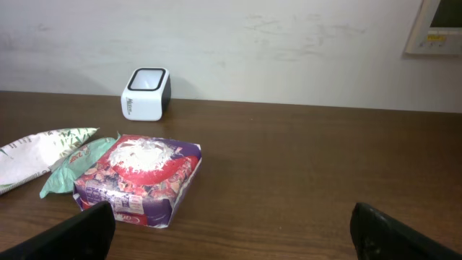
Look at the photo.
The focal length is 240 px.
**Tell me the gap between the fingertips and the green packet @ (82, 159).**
32.0 cm

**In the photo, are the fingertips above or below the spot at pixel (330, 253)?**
above

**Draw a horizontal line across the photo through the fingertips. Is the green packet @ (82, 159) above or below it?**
above

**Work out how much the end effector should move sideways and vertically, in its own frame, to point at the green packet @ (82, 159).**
21.2 cm to the left and 10.8 cm down

